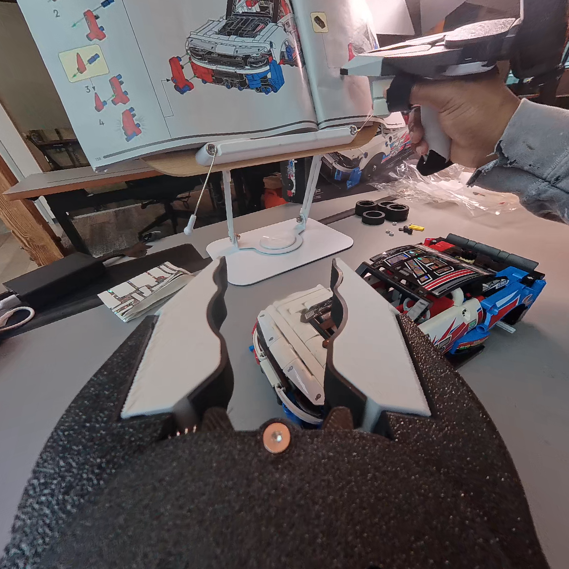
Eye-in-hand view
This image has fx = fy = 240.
Q: Depth reading at the white stand @ <323, 246>? Roughly is fine.
A: 401 millimeters.
Q: distance from camera to the sticker sheet @ <144, 289>? Roughly is fine.
A: 321 millimeters.
Q: Say which is nearer to the lens: the grey table @ <92, 354> or the plastic bag @ <431, 184>.
A: The grey table.
Q: Which one's nearer, the booklet @ <215, 77> or pixel <432, 208>?
A: The booklet @ <215, 77>.
Q: checking depth order, pixel <26, 20> or pixel <564, 296> nearer the camera?
A: Pixel <26, 20>.
Q: Is it pixel <295, 196> or pixel <10, 277> that's farther from the camera?
A: Pixel <10, 277>.
Q: How far away from the viewer does pixel <321, 309> sit? Roughly is fine.
A: 207 millimeters.
